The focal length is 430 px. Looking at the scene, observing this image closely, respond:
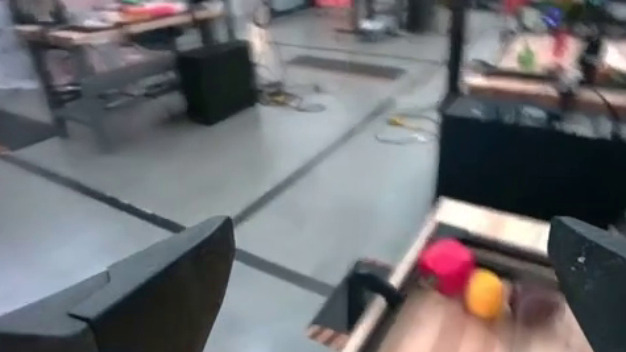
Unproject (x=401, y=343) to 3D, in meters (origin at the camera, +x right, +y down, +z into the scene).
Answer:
(0.125, 0.235, 0.594)

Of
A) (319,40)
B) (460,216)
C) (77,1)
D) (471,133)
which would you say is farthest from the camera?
(319,40)

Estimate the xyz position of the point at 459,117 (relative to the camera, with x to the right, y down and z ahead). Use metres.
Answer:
(0.594, -0.235, 1.674)

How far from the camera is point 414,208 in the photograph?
7.999 feet

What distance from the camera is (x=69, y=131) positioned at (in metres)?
3.820

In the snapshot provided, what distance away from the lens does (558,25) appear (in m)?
1.904

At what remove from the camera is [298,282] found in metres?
1.986

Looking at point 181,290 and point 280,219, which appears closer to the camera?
point 181,290

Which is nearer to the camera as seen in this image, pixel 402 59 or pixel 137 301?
pixel 137 301

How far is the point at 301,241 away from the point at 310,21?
196.92 inches

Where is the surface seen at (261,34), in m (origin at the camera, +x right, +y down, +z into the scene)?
(-0.516, -1.443, 4.397)

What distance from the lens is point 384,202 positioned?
252.0 cm

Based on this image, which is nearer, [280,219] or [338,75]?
[280,219]

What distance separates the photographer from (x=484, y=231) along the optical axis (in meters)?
0.780

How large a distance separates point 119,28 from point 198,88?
0.703 metres

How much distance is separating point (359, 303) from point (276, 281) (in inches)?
54.14

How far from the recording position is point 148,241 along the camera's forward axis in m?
2.362

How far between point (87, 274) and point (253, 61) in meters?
2.385

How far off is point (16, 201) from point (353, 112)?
8.193 ft

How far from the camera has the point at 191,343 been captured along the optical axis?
90mm

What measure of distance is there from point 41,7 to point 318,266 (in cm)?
295.2

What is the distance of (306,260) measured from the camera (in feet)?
6.971

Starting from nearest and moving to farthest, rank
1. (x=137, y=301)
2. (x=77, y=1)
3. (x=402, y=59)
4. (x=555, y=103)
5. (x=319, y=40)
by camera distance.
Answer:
(x=137, y=301)
(x=555, y=103)
(x=77, y=1)
(x=402, y=59)
(x=319, y=40)
